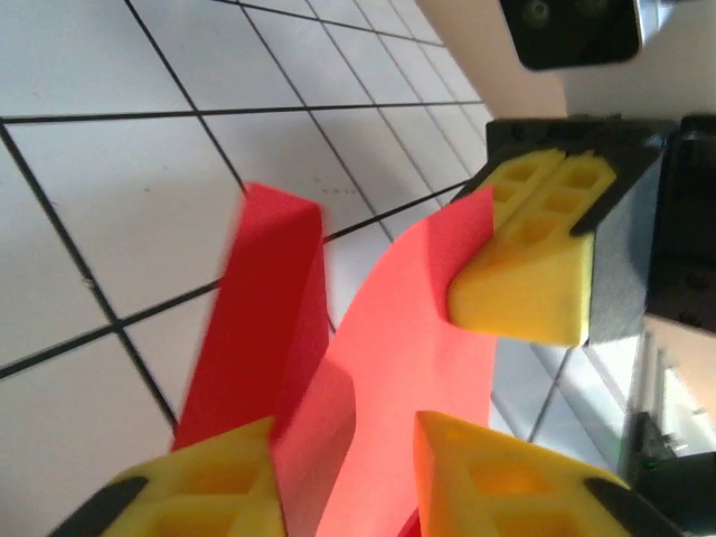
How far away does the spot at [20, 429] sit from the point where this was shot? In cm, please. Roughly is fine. 14 cm
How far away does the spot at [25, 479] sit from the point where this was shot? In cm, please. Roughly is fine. 14 cm
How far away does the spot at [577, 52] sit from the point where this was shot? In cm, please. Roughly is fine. 14 cm
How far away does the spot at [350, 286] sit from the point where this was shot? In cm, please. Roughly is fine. 28 cm
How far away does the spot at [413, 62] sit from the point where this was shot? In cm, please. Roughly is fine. 53 cm
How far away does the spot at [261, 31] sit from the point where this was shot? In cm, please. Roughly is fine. 34 cm
